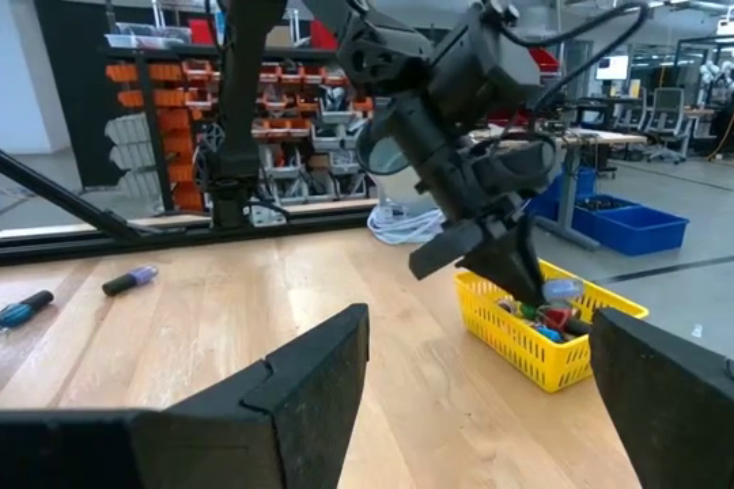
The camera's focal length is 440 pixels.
1. How far away along the pointing direction is the yellow tray at (553,361) from the gripper fingertips?
A. 50.4 centimetres B. 11.8 centimetres C. 31.1 centimetres D. 19.2 centimetres
D
2. Where does the yellow tray at (553,361) sit laterally compared with the fingertips?
A. 8.2 centimetres left B. 8.2 centimetres right
B
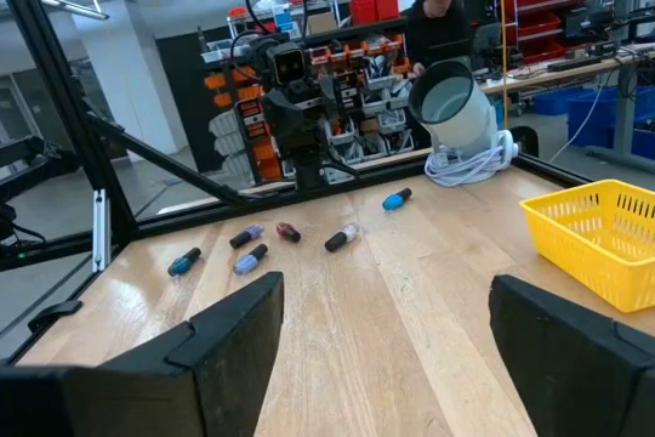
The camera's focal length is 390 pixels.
3. How far away along the pointing direction is the basket at (638,243) from the gripper fingertips?
A. 37.7 centimetres B. 53.5 centimetres C. 26.5 centimetres
C
4. Where does the basket at (638,243) sit laterally compared with the fingertips?
A. 28.5 centimetres left B. 28.5 centimetres right
B
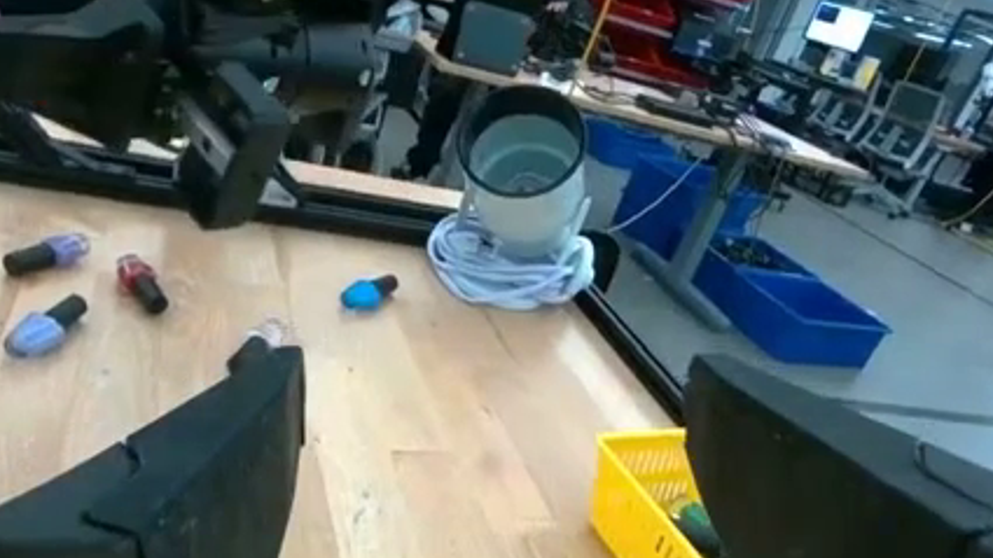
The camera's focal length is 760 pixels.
5. How far away along the pointing direction is the yellow tray at (641,447) from the gripper fingertips?
A. 42.7 centimetres B. 29.6 centimetres
B
6. Where does the yellow tray at (641,447) sit laterally compared with the fingertips?
A. 12.7 centimetres left B. 12.7 centimetres right
B
